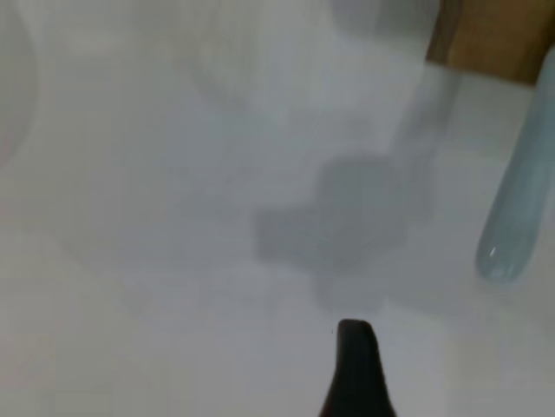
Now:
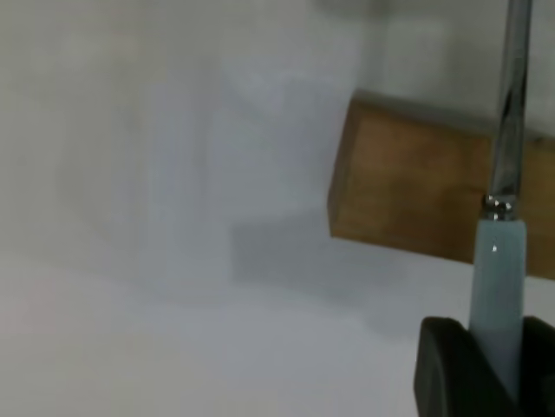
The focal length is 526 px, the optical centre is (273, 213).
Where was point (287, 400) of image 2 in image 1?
[352, 283]
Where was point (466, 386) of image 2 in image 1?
on the gripper
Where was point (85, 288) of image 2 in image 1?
[170, 160]
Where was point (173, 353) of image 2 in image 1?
[247, 230]
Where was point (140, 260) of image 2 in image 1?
[225, 131]
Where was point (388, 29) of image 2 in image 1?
out of view
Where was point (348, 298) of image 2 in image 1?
[420, 176]
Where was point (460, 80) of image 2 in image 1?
out of view
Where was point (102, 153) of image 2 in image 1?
[199, 18]
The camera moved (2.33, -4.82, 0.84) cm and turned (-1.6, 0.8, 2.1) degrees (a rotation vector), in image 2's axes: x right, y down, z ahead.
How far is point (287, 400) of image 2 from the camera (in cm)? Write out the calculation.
In image 1: (352, 283)
Lens distortion: small
With the camera's turn undone = (352, 283) rotated by (1.6, -0.8, -2.1) degrees = (346, 265)
Parallax in y = 265 - 400 = -135 px
Pixels from centre = 265 - 213 = 52 px
Depth = (focal length × move down - pixels from centre × move ahead) / parallax = (526 × (-4.82) - 52 × 0.84) / (-135) = (-2535.32 - 43.68) / (-135) = -2579 / (-135) = 19.1 cm
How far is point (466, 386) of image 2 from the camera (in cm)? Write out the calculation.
In image 1: it moves with the camera, so can't triangulate
Estimated depth ≈ 9.4 cm
